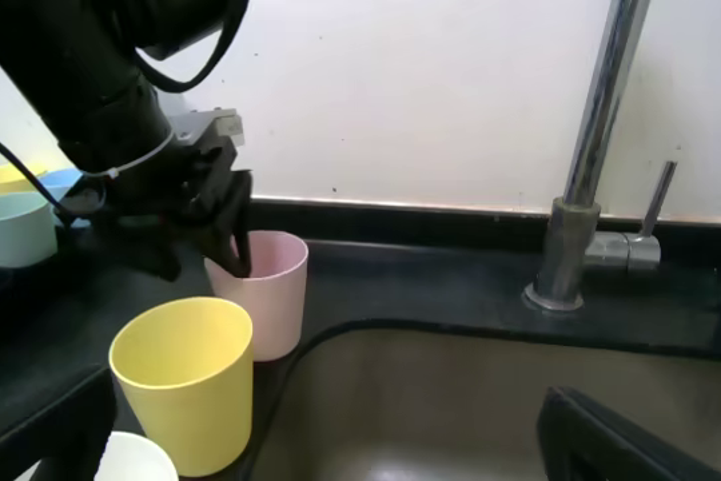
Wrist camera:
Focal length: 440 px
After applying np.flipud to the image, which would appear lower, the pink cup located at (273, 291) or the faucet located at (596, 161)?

the faucet

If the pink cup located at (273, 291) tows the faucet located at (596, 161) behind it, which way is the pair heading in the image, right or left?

left

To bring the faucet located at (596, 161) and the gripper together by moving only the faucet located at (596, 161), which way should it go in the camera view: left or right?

left

